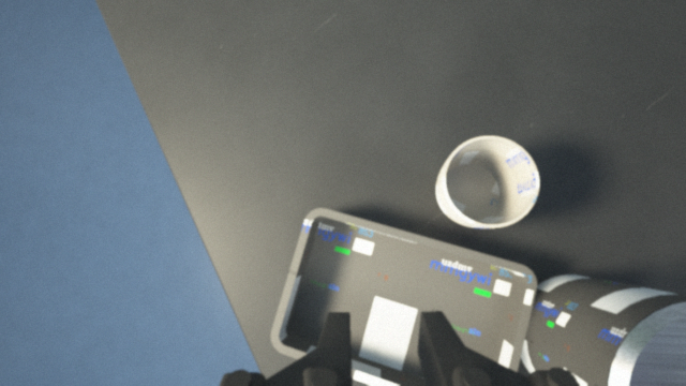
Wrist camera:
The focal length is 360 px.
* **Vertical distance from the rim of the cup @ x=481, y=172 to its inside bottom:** 5 cm
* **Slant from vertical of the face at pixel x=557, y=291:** 0 degrees
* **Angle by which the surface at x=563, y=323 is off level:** 90 degrees
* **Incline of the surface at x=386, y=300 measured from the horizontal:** 0 degrees
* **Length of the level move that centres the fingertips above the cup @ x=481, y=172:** 8 cm
